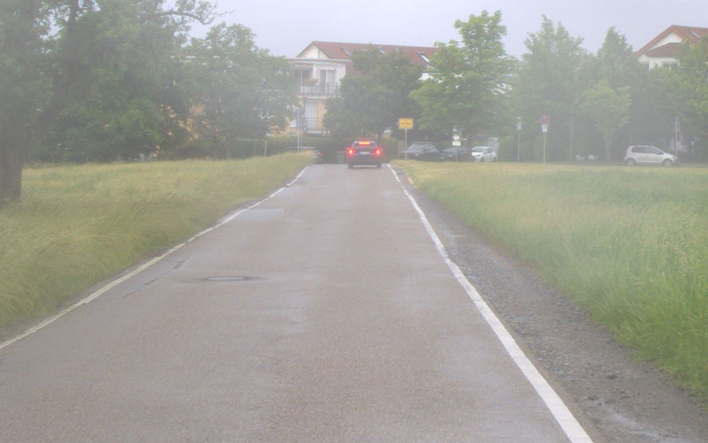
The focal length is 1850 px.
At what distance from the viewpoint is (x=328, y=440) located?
9.94 metres

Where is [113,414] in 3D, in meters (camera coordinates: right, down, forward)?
(-1.43, 1.14, 11.02)

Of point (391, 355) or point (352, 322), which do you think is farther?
point (352, 322)

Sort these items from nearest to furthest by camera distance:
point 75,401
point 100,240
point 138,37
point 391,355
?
point 75,401 < point 391,355 < point 100,240 < point 138,37

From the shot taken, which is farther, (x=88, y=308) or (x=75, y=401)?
(x=88, y=308)

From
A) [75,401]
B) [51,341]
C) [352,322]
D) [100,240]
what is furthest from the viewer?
[100,240]

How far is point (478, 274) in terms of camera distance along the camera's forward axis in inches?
927

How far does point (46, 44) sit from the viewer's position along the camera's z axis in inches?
1681

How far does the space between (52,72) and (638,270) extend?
2367 cm

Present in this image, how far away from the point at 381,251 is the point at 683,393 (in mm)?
15080

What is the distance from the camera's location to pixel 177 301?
19.3 metres

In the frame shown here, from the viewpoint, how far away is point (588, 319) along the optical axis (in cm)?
1741

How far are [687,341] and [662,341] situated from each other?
759mm

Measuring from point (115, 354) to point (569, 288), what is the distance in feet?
25.3

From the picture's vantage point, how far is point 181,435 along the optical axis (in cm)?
1011

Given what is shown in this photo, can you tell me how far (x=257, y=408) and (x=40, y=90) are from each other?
1139 inches

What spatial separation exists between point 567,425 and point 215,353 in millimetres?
4105

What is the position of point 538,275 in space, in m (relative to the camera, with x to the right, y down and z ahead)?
(2.29, 0.66, 22.91)

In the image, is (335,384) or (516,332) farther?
(516,332)

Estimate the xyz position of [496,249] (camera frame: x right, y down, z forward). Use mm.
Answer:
(2148, 428, 27931)

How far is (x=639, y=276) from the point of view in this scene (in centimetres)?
1746

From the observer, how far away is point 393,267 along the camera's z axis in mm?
24268

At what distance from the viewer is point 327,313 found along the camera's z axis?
58.0ft
